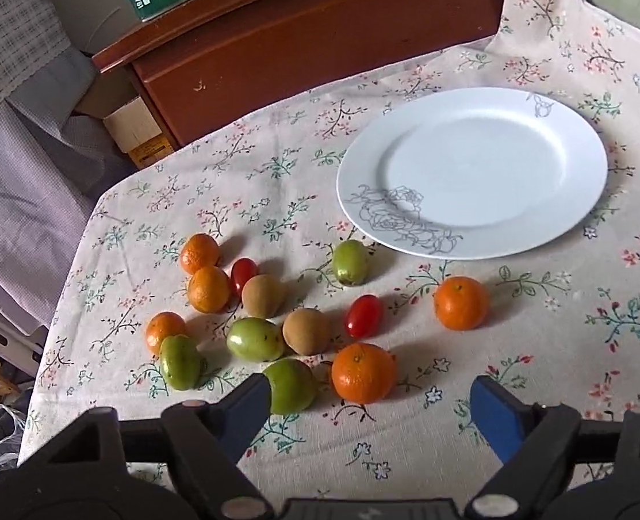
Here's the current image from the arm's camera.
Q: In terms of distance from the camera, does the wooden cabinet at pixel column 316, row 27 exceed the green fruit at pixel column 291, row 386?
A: Yes
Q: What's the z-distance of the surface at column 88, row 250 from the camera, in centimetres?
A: That's 44.5 centimetres.
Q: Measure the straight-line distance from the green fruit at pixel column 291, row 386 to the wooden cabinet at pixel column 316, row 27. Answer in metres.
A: Just about 0.368 metres.
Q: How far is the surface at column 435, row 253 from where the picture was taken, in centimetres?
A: Looks like 25.2 centimetres.
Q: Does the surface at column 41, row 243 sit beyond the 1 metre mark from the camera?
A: No
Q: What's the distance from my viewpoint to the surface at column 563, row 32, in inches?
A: 12.9 inches or so.
